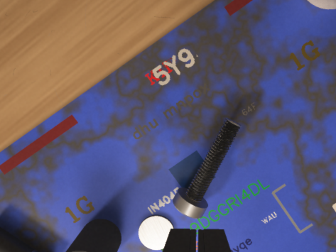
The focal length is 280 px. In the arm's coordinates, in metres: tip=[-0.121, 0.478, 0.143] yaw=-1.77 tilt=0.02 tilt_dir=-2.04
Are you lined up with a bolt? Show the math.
Bolt: pixel (206, 173)
Going straight down, the gripper lands at: (196, 182)
Offset right in the picture: about 0.006 m
Offset up in the picture: about 0.007 m
Picture right, in the arm's axes = (cos(yaw), sin(yaw)) = (cos(-1.77), sin(-1.77)) = (-0.198, -0.980)
Picture up, in the arm's axes = (-sin(yaw), cos(yaw)) = (0.980, -0.198)
Move = offset right * picture right + offset up * picture up = 0.006 * (-0.198, -0.980) + 0.007 * (0.980, -0.198) = (0.006, -0.007) m
New position = tip + move = (-0.121, 0.478) + (0.006, -0.007) = (-0.115, 0.471) m
Length of the move = sqrt(0.006^2 + (-0.007)^2) = 0.009 m
Lined up (within 0.02 m)? 0.009 < 0.02, so yes
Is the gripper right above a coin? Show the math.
Coin: pixel (155, 231)
Going straight down, the gripper lands at: (196, 182)
Offset right in the picture: about -0.030 m
Offset up in the picture: about -0.041 m
Picture right, in the arm's axes = (cos(yaw), sin(yaw)) = (cos(-1.77), sin(-1.77)) = (-0.198, -0.980)
Picture up, in the arm's axes = (-sin(yaw), cos(yaw)) = (0.980, -0.198)
Move = offset right * picture right + offset up * picture up = -0.030 * (-0.198, -0.980) + (-0.041) * (0.980, -0.198) = (-0.034, 0.038) m
New position = tip + move = (-0.121, 0.478) + (-0.034, 0.038) = (-0.155, 0.516) m
Length of the move = sqrt((-0.034)^2 + 0.038^2) = 0.051 m
Lined up (within 0.02 m)? 0.051 >= 0.02, so no
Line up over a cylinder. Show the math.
Cylinder: pixel (91, 251)
Going straight down, the gripper lands at: (196, 182)
Offset right in the picture: about -0.062 m
Offset up in the picture: about -0.034 m
Picture right, in the arm's axes = (cos(yaw), sin(yaw)) = (cos(-1.77), sin(-1.77)) = (-0.198, -0.980)
Picture up, in the arm's axes = (-sin(yaw), cos(yaw)) = (0.980, -0.198)
Move = offset right * picture right + offset up * picture up = -0.062 * (-0.198, -0.980) + (-0.034) * (0.980, -0.198) = (-0.021, 0.067) m
New position = tip + move = (-0.121, 0.478) + (-0.021, 0.067) = (-0.142, 0.545) m
Length of the move = sqrt((-0.021)^2 + 0.067^2) = 0.070 m
Lined up before moving (within 0.02 m)? 0.070 >= 0.02, so no
